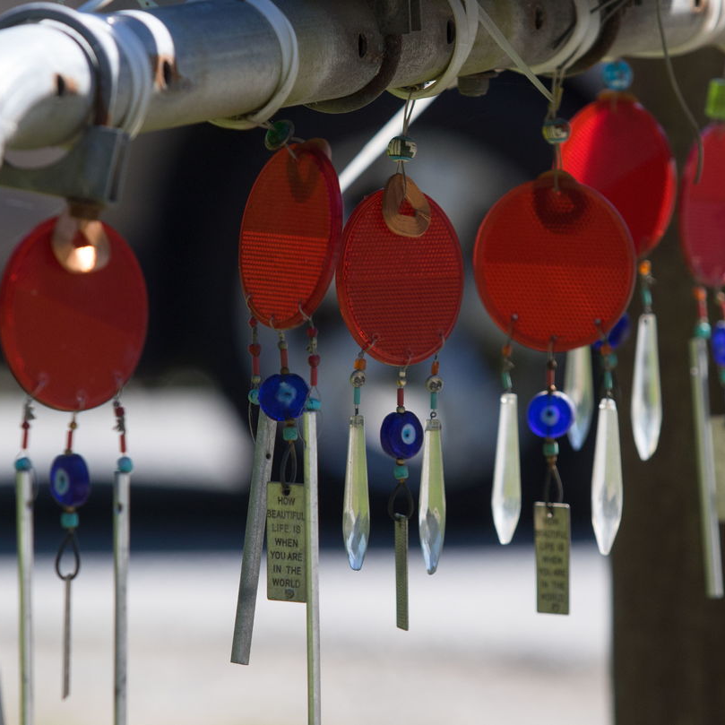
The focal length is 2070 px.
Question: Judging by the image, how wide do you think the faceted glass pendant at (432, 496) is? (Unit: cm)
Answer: 1.3 cm.

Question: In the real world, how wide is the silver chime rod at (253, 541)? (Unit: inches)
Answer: 0.3 in.

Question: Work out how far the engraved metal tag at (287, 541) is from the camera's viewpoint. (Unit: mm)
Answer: 991 mm.

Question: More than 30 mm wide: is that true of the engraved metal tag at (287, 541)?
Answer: No.

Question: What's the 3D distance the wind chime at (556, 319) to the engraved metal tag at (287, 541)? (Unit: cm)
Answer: 18.7 cm.

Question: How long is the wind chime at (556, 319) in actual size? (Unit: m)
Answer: 0.276 m.

